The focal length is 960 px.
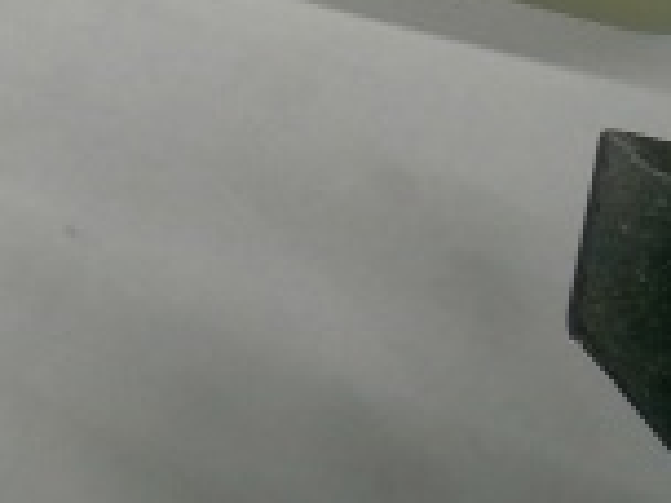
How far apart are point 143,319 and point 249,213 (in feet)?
0.075

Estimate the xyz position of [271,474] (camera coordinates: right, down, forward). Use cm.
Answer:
(-0.9, 2.9, 12.9)

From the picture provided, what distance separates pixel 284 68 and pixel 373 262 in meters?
0.038

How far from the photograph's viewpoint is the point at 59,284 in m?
0.140

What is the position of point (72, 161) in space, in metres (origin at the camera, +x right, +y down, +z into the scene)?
(-0.042, -0.014, 0.150)

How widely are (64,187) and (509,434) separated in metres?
0.074

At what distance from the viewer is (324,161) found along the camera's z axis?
15.1 centimetres

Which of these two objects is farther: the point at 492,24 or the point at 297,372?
the point at 492,24

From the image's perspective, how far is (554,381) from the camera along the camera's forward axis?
0.446 ft

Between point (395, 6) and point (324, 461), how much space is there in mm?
77

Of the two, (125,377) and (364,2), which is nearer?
(125,377)

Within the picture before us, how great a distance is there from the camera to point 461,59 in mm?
159

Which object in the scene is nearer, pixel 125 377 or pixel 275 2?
pixel 125 377

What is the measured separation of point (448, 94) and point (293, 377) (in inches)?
2.07

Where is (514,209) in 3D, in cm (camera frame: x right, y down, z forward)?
(2.5, -0.7, 14.8)

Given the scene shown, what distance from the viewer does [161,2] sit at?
164 millimetres

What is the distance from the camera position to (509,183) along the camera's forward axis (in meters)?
0.150

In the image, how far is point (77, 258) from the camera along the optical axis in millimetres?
142

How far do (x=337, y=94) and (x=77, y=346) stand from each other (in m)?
0.058

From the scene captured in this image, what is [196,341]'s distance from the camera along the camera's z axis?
137 mm

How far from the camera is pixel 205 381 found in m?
0.134
